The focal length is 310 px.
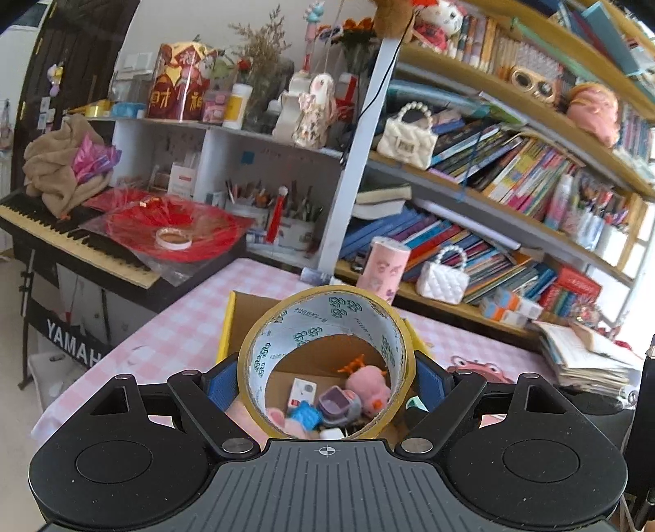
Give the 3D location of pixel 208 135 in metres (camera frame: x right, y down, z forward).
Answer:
(-0.325, -0.398, 0.715)

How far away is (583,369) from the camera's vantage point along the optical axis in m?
0.52

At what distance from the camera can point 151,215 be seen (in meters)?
0.63

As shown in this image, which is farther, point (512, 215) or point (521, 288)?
point (521, 288)

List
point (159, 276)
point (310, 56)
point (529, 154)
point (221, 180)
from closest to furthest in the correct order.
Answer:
point (159, 276) < point (529, 154) < point (310, 56) < point (221, 180)

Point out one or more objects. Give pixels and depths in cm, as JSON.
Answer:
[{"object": "keyboard piano", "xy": [70, 242], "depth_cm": 51.3}, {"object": "open yellow cardboard box", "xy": [226, 327], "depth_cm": 28.4}]

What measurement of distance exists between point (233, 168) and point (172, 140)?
0.32 metres

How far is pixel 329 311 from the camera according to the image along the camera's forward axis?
0.16 m

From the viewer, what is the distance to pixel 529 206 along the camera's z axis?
67.1 centimetres

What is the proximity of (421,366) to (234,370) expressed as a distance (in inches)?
3.12

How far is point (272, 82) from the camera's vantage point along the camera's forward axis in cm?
70.4

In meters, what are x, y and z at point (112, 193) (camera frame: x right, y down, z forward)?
(-0.630, -0.259, 0.699)

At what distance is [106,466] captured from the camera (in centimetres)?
4.3

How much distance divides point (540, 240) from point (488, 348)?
412 millimetres

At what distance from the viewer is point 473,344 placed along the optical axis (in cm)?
66.1

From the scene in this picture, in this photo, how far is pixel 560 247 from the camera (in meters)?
0.74

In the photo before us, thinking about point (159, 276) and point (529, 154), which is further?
point (529, 154)

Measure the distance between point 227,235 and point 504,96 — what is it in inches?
30.28
